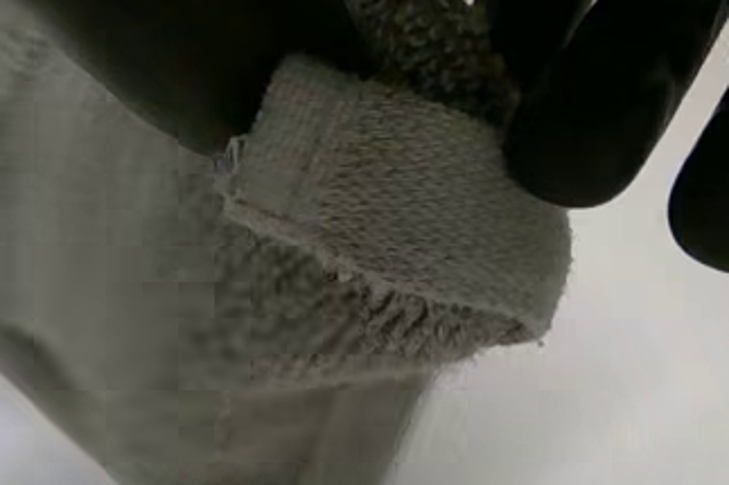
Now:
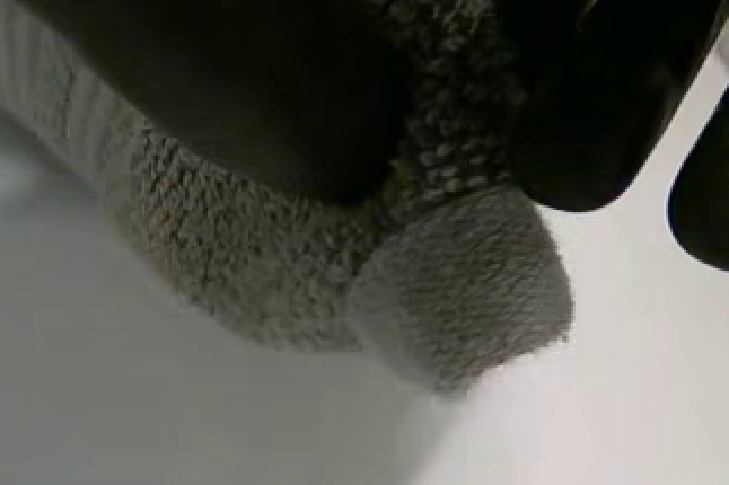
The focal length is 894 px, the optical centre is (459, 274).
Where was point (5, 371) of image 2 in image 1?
out of view
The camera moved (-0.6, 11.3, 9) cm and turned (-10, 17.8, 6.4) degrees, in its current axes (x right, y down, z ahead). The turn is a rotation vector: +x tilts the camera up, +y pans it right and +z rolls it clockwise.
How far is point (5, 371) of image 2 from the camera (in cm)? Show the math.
Match in image 1: out of view, so can't triangulate
Depth ~ 17.1 cm
